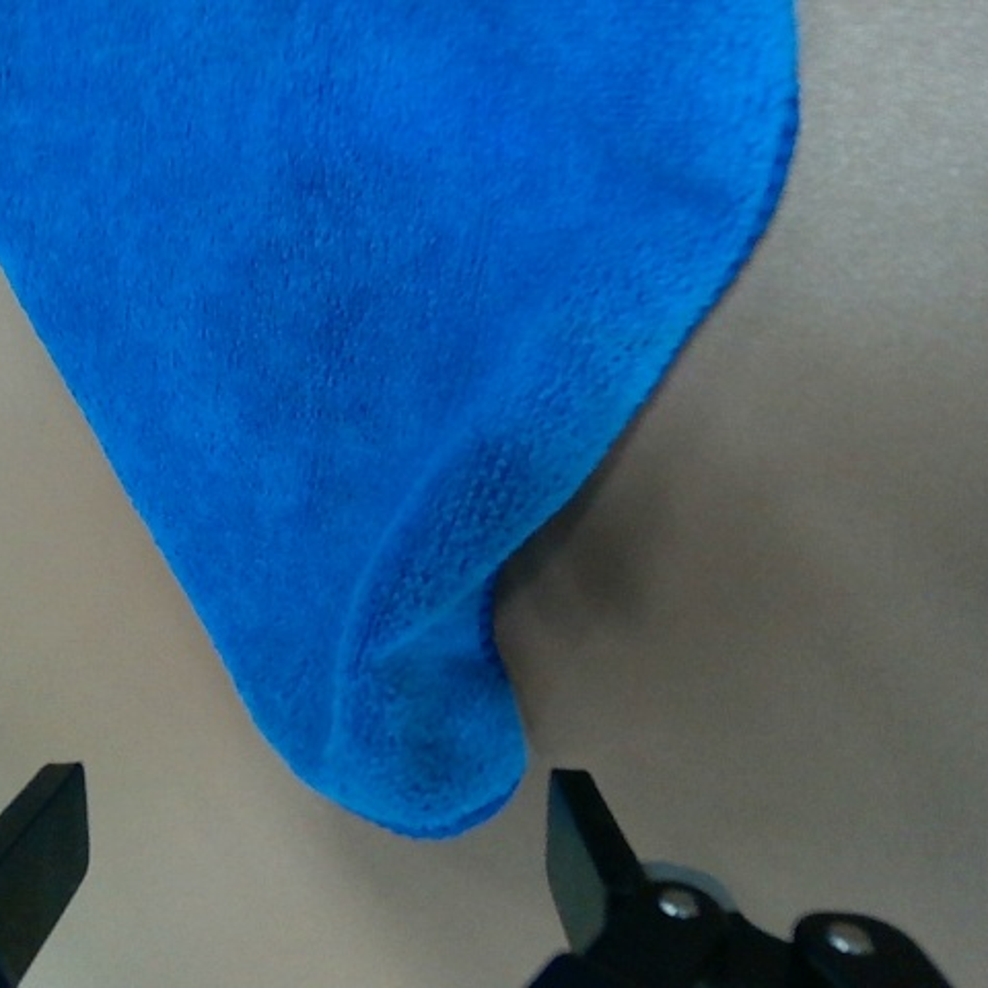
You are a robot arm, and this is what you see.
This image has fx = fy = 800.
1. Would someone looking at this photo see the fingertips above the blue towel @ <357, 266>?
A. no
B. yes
A
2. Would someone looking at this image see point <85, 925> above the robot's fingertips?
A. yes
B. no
B
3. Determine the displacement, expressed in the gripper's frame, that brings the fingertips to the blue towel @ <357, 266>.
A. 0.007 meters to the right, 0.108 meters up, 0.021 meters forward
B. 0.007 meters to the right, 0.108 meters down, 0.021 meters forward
A
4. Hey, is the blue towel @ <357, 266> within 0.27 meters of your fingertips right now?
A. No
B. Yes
B
